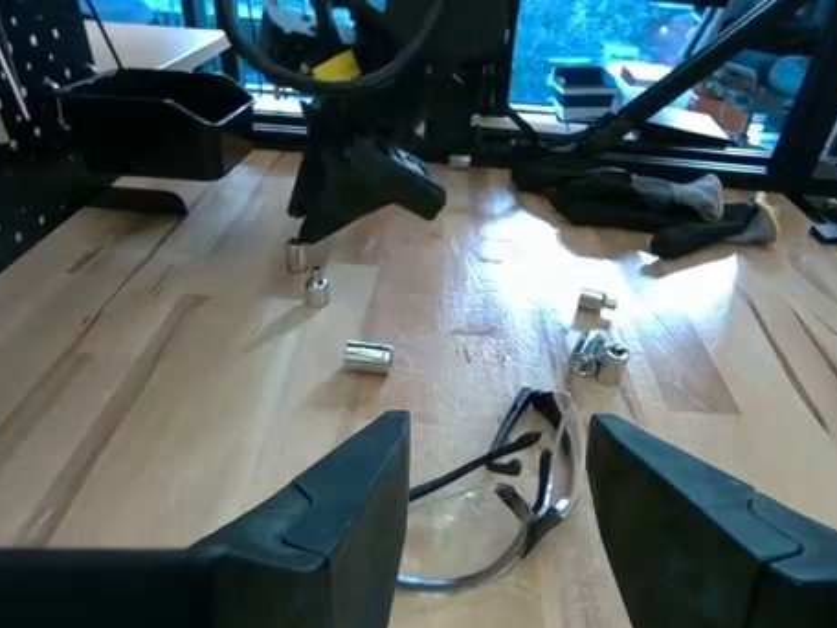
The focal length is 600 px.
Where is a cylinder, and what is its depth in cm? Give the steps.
Pixel: (369, 357)
Edges: (345, 355), (392, 359)
Apparent span = √((392 - 345)² + (359 - 355)²) = 47 px
True span ≈ 2.8 cm
Depth = focal length · true span / apparent span = 600 · 2.8 / 47 = 35.7 cm
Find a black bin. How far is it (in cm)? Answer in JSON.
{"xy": [160, 122], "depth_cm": 38.5}
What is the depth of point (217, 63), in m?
1.152
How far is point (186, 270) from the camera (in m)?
0.421
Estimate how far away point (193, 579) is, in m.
0.035
